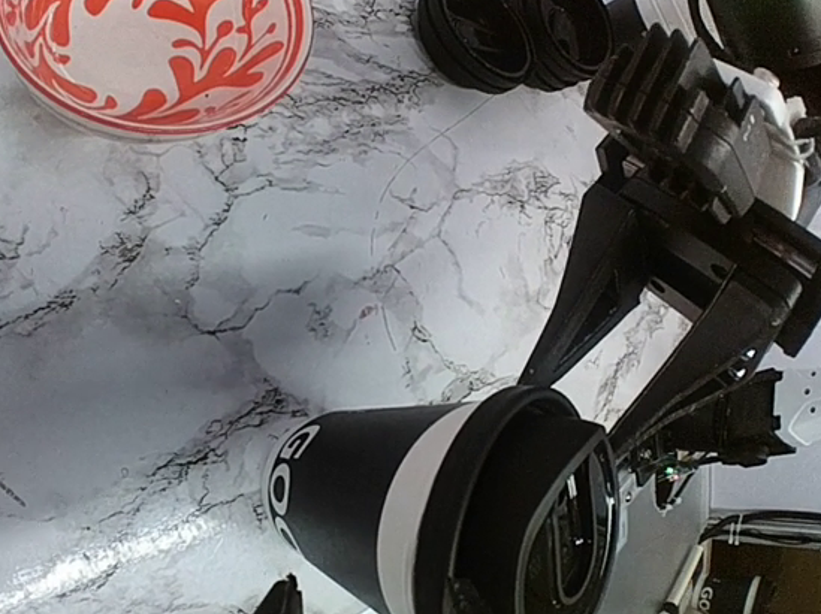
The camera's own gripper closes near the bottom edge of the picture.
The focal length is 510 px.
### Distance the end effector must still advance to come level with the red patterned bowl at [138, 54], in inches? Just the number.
5.3

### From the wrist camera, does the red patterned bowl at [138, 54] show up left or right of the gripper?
left

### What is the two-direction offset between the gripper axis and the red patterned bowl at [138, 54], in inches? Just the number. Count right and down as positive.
-3.7, -4.8

